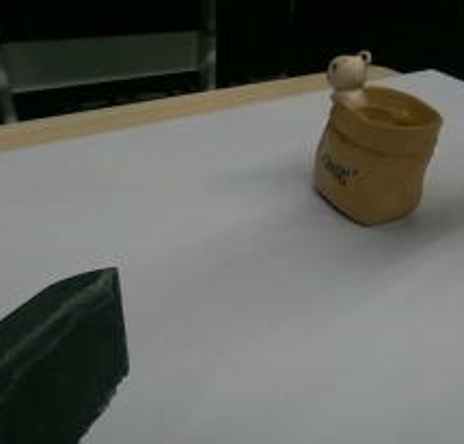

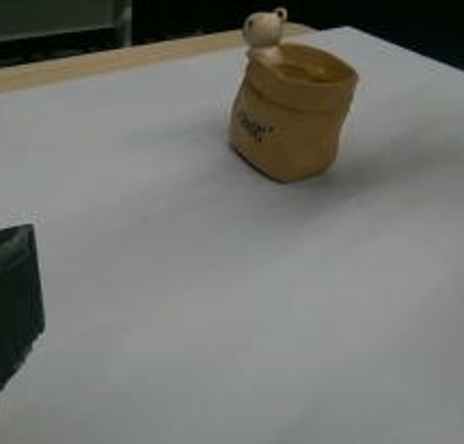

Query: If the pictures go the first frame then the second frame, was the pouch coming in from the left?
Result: no
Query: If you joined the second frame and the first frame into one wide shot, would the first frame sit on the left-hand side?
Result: yes
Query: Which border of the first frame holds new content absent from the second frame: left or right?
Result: left
